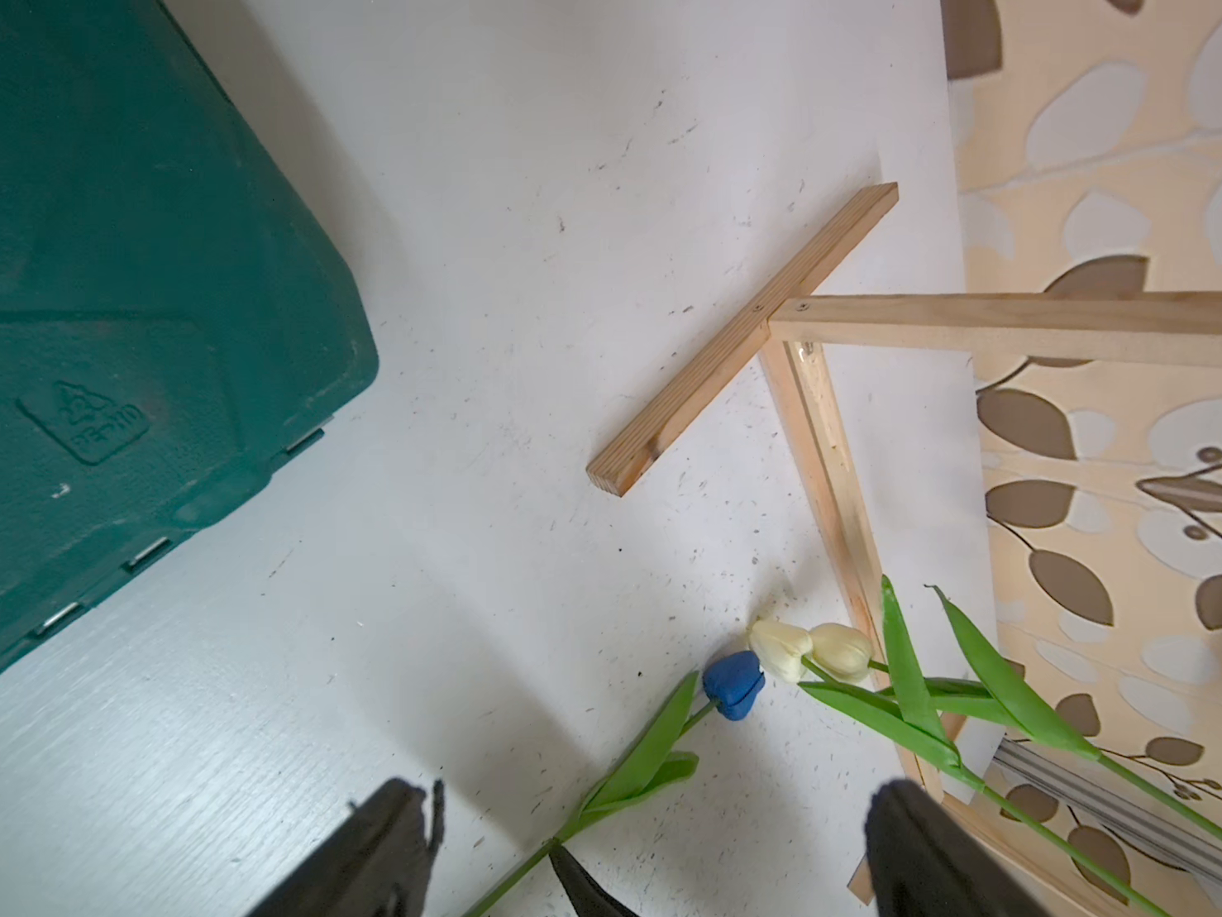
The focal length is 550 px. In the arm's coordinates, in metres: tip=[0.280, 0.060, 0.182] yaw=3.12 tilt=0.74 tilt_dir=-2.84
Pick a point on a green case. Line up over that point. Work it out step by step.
Green case: at (75, 300)
Spot straight below the gripper: (369, 541)
Error right in the image ~ -0.065 m
Error up in the image ~ 0.081 m
Image right, in the arm's axes = (cos(yaw), sin(yaw)) = (cos(3.12), sin(3.12)) = (-1.000, 0.022)
Image up, in the arm's axes = (-sin(yaw), cos(yaw)) = (-0.022, -1.000)
Move = error right * image right + error up * image up = -0.065 * (-1.000, 0.022) + 0.081 * (-0.022, -1.000) = (0.063, -0.082) m
New position = tip + move = (0.280, 0.060) + (0.063, -0.082) = (0.343, -0.022) m
Distance to move = sqrt(0.063**2 + (-0.082)**2) = 0.103 m
Lined up before the move (within 0.02 m)? 0.103 >= 0.02, so no
